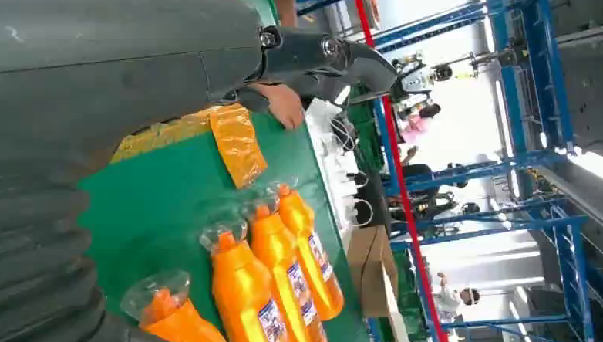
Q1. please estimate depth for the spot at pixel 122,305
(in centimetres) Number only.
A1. 29.0

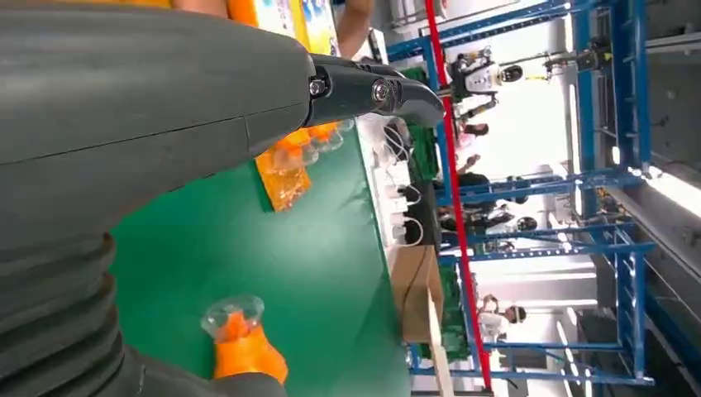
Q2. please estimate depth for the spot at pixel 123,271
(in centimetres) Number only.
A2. 27.8

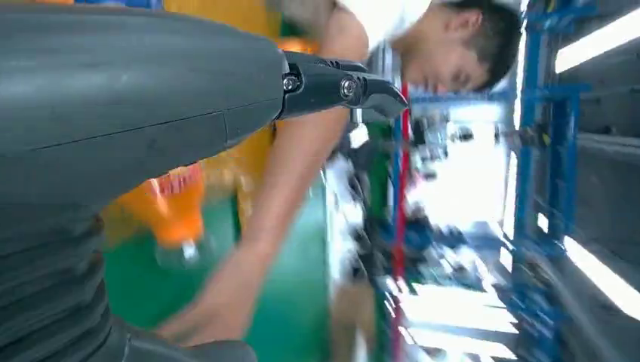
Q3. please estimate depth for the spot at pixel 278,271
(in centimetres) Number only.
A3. 65.5

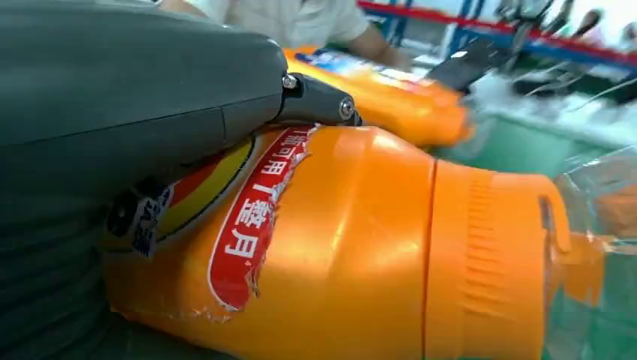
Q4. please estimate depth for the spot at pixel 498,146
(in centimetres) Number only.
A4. 54.0

